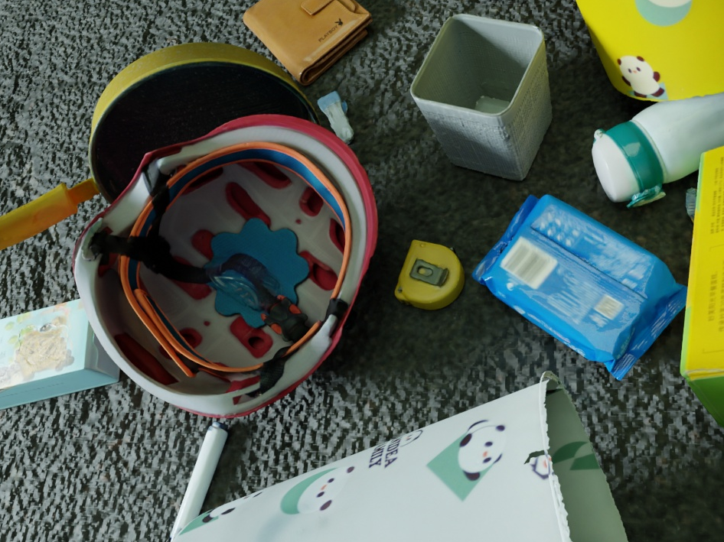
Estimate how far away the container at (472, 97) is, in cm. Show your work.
Opposite edges: (482, 17), (482, 173)
Real span ≈ 13.6 cm
Apparent span = 173 - 17 = 156 px
Focal length ≈ 700 px
Distance = focal length × real span / apparent span = 700 × 13.6 / 156 = 61.0 cm
